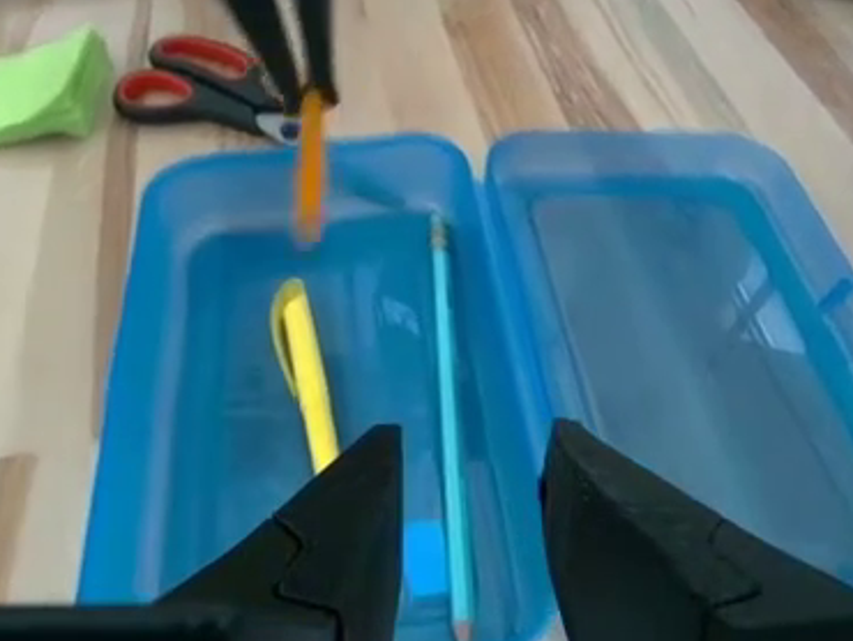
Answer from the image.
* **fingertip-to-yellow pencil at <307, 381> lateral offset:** left by 48 mm
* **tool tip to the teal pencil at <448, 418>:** 170 mm
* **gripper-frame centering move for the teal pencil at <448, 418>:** right by 5 mm and down by 72 mm
